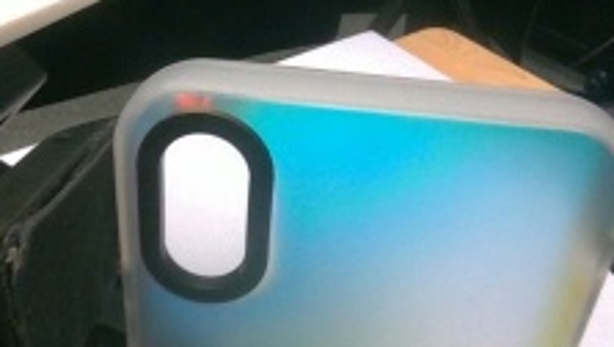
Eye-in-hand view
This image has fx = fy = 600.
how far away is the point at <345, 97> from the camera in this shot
Approximately 2.8 inches.

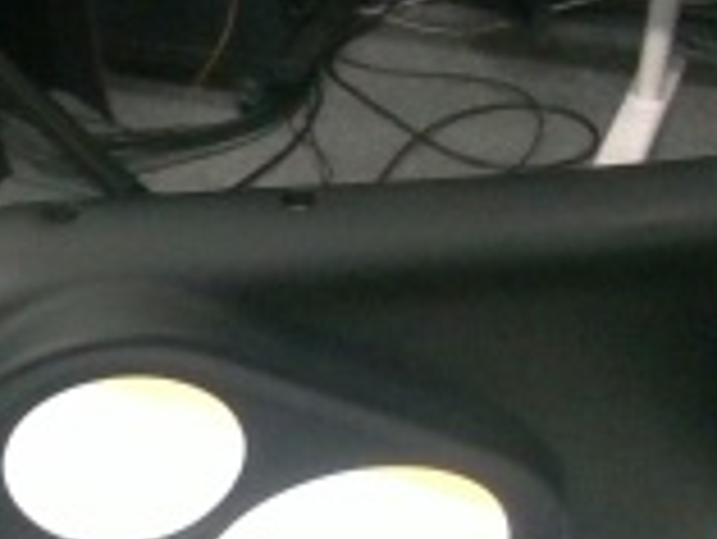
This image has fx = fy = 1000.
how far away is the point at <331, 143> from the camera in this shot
Approximately 65.7 inches.

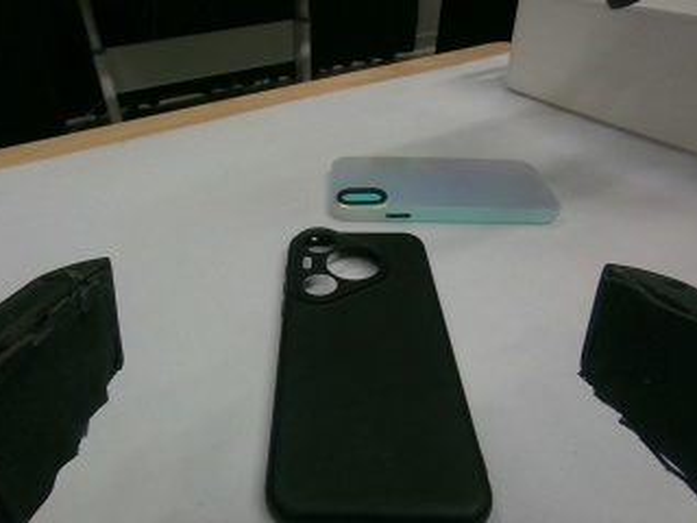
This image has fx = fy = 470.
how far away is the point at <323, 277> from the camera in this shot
Approximately 9.9 inches.

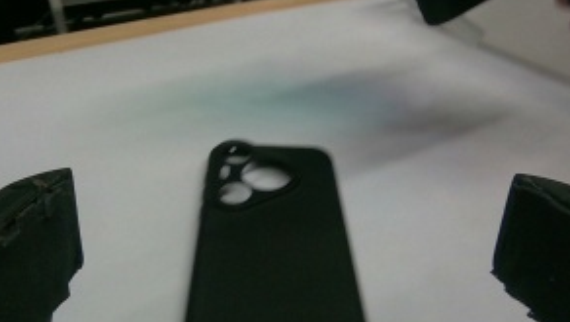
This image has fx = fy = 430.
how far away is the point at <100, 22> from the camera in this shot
Approximately 79.3 inches.

